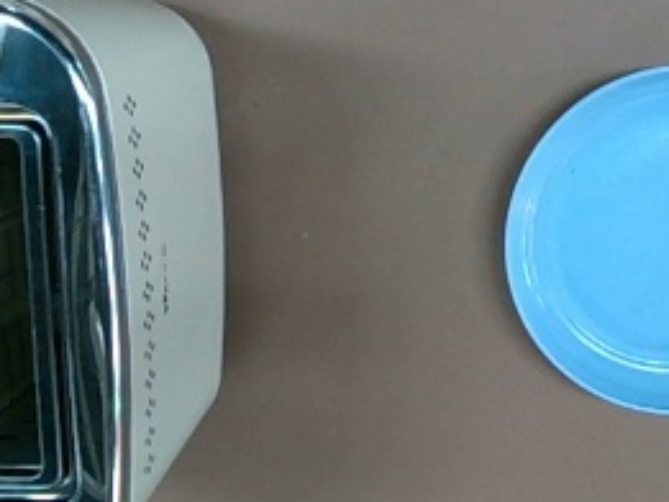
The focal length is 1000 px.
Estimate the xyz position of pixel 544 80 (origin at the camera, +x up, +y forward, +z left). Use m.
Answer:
(0.095, 0.537, -0.117)

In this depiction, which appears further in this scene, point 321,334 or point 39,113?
point 321,334

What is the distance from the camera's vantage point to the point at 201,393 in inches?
21.37

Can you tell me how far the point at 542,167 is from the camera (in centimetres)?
53.0

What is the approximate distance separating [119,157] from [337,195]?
0.186 metres

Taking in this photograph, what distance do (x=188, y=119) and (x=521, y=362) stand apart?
23.6 centimetres

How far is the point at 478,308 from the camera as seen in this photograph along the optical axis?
0.574 metres

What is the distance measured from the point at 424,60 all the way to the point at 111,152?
209 mm

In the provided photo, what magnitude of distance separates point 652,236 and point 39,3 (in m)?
0.338

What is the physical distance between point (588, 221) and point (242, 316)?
207mm

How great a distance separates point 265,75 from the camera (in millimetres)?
558

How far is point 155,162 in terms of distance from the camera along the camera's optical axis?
44.3 centimetres

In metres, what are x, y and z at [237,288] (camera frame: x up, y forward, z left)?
(-0.021, 0.589, 0.054)

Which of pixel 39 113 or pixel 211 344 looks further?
pixel 211 344

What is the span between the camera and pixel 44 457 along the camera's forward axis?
0.427 metres

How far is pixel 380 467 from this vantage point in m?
0.605

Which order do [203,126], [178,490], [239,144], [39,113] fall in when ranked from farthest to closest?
[178,490]
[239,144]
[203,126]
[39,113]

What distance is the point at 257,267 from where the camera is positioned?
0.585 meters

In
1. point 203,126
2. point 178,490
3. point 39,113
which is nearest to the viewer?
point 39,113

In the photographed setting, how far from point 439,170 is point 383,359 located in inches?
4.61

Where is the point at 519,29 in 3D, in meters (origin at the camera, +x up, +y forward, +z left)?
(0.122, 0.533, -0.101)

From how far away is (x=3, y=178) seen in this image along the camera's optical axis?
45.4 centimetres

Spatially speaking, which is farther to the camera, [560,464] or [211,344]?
[560,464]
